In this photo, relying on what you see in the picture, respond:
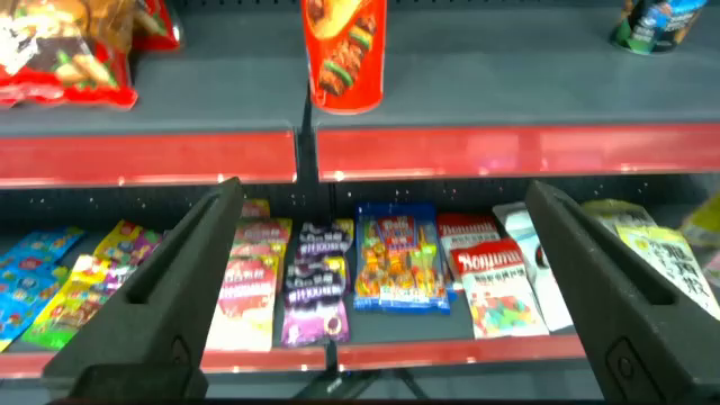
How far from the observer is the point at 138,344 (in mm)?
69

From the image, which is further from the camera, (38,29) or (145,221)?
(145,221)

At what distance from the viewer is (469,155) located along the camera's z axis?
0.305m

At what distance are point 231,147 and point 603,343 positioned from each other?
280 millimetres

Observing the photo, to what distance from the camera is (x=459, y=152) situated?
303 millimetres

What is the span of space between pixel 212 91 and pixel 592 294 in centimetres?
34.6

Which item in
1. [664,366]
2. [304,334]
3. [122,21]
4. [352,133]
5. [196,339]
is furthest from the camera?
[304,334]

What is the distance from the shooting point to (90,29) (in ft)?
1.100

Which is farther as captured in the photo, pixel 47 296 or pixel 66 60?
pixel 47 296

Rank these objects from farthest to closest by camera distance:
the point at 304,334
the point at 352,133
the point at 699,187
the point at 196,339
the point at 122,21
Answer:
the point at 699,187 → the point at 304,334 → the point at 122,21 → the point at 352,133 → the point at 196,339

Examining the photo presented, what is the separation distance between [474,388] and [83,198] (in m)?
0.998

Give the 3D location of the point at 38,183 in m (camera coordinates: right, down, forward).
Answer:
(-0.277, -0.023, 0.315)

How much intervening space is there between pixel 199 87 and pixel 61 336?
0.566 metres

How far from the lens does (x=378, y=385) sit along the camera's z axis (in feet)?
3.028

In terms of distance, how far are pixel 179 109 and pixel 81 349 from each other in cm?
29.8

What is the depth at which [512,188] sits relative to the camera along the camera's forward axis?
0.759 m

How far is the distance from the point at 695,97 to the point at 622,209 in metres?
0.522

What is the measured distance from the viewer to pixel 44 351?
2.068ft

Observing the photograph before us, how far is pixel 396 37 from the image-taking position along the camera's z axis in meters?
0.432

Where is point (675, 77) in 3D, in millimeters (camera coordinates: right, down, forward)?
(313, -132, 360)

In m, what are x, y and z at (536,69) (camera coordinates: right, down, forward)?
(0.181, -0.144, 0.373)

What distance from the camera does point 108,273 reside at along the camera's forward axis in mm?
689
